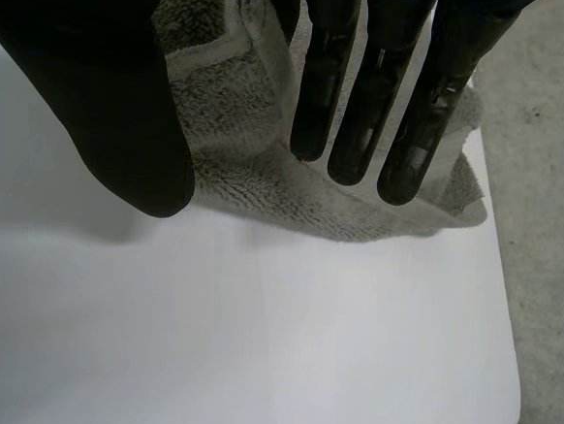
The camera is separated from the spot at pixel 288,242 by 208 mm.
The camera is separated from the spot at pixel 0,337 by 111 mm.
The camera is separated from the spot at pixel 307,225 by 215 mm.
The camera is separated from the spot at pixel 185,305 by 157 mm.
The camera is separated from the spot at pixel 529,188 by 584 mm.
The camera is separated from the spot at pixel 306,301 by 216 mm.
